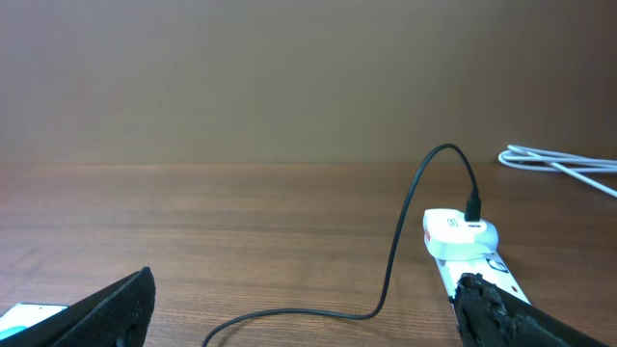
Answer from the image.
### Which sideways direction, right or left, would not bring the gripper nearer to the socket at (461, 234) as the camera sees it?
left

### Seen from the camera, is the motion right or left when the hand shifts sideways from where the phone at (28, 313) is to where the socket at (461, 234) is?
right

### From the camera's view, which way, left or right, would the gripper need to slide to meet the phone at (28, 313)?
left

